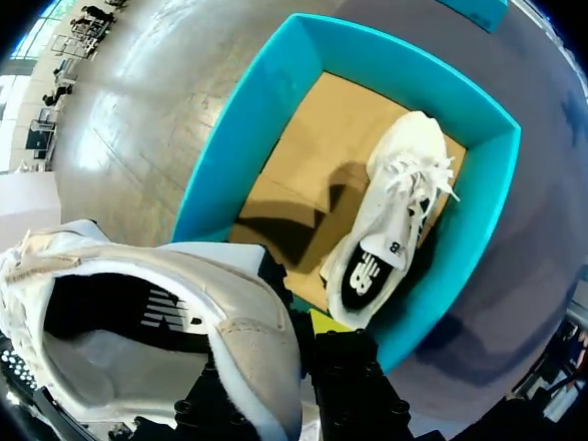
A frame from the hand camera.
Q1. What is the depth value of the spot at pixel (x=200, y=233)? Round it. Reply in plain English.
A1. Judging by eye, the spot at pixel (x=200, y=233) is 27 centimetres from the camera.

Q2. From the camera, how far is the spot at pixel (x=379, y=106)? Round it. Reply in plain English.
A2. Along the camera's viewing axis, the spot at pixel (x=379, y=106) is 28 centimetres out.

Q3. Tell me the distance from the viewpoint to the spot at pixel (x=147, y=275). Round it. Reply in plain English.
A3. The camera's distance to the spot at pixel (x=147, y=275) comes out to 7 centimetres.

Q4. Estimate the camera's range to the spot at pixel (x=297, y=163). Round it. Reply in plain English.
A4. Along the camera's viewing axis, the spot at pixel (x=297, y=163) is 32 centimetres out.

